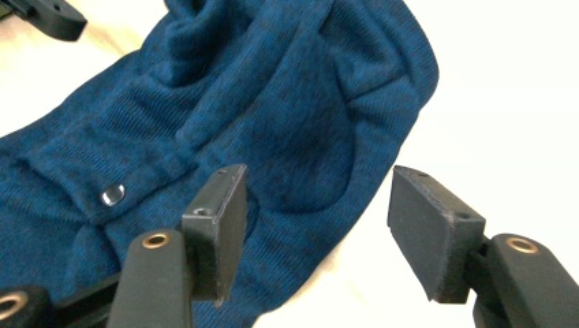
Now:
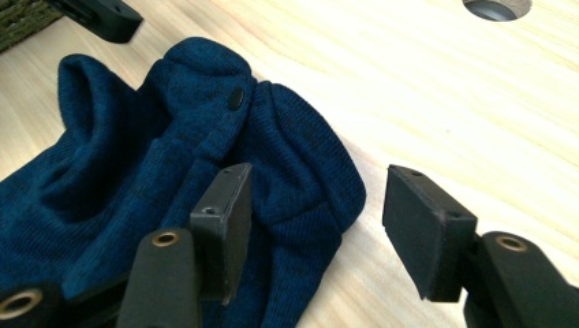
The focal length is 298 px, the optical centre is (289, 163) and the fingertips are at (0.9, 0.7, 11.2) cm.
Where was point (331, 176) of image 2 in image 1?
[413, 50]
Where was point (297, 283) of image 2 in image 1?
[379, 150]
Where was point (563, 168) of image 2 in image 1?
out of view
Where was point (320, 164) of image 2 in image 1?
[403, 40]
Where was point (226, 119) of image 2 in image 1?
[314, 5]
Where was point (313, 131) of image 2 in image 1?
[398, 10]
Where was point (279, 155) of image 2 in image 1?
[365, 32]
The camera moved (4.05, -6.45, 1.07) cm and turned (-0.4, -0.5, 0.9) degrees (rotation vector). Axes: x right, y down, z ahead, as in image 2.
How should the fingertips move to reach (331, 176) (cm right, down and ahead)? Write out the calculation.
Match in image 1: (413, 50)
Lens distortion: small
With the camera's turn undone = (413, 50) rotated by (0.4, 0.5, -0.9) degrees = (415, 45)
Shift in y = 45 − 176 = -131 px
Pixels from centre = 45 − 163 = -118 px
Depth = (focal length × move down − pixels from centre × move ahead) / shift = (298 × (-6.45) − (-118) × 1.07) / (-131) = (-1922.1 − (-126.26)) / (-131) = -1795.84 / (-131) = 13.7 cm
Right of the camera = (x − centre x) × depth / focal length = (331 − 289) × 13.7 / 298 = 1.9 cm
Down from the camera = (y − centre y) × depth / focal length = (176 − 163) × 13.7 / 298 = 0.6 cm
Offset = (right, down, depth) − fingertips = (1.9, 0.6, 13.7) − (0.9, 0.7, 11.2) = (1.0, -0.1, 2.5) cm
Would the fingertips close on that exact spot? no
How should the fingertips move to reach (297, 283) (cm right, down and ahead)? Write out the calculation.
Match in image 1: (379, 150)
Lens distortion: small
With the camera's turn undone = (379, 150) rotated by (0.4, 0.5, -0.9) degrees = (382, 146)
Shift in y = 146 − 283 = -137 px
Pixels from centre = 146 − 163 = -17 px
Depth = (focal length × move down − pixels from centre × move ahead) / shift = (298 × (-6.45) − (-17) × 1.07) / (-137) = (-1922.1 − (-18.19)) / (-137) = -1903.91 / (-137) = 13.9 cm
Right of the camera = (x − centre x) × depth / focal length = (297 − 289) × 13.9 / 298 = 0.4 cm
Down from the camera = (y − centre y) × depth / focal length = (283 − 163) × 13.9 / 298 = 5.6 cm
Offset = (right, down, depth) − fingertips = (0.4, 5.6, 13.9) − (0.9, 0.7, 11.2) = (-0.5, 4.9, 2.7) cm
Would the fingertips close on that exact spot? no
